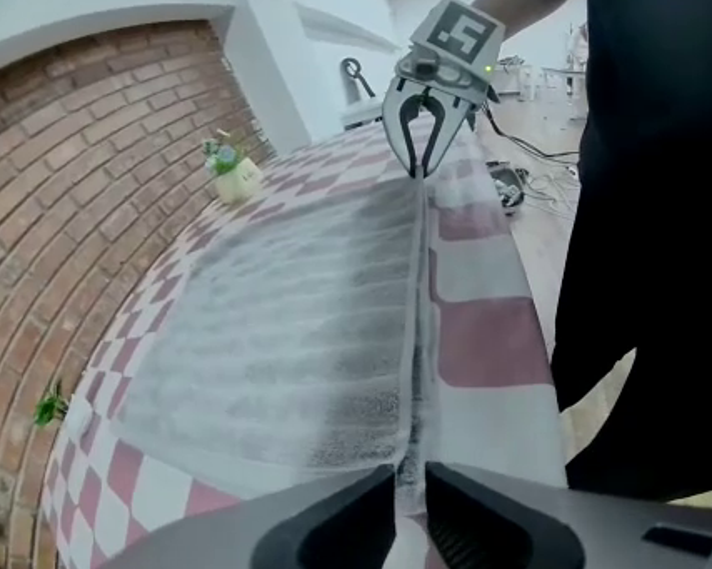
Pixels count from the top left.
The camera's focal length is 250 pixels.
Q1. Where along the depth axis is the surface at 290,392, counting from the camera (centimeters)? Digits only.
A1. 16.7

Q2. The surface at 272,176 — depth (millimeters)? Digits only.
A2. 714

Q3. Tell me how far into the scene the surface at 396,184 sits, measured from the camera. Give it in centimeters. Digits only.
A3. 35.1

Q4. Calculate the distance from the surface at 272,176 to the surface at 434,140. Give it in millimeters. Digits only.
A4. 563

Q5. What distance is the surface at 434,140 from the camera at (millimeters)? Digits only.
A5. 275

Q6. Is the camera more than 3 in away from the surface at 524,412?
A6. yes

